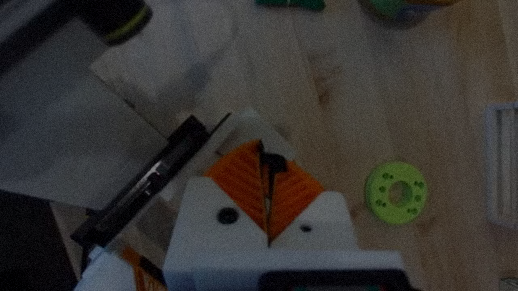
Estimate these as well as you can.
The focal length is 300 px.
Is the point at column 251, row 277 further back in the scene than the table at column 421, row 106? no
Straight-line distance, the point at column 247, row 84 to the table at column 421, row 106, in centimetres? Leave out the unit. 25.9
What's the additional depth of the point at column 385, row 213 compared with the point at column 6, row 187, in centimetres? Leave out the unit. 29.4
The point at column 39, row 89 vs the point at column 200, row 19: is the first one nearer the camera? yes
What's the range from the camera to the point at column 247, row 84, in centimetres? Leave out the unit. 38.8
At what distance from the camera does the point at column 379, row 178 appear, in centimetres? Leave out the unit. 40.7
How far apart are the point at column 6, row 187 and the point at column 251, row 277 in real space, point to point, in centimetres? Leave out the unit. 10.2
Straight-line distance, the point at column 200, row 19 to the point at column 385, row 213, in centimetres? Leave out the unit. 35.7
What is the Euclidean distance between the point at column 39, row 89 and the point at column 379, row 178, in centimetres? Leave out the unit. 39.3
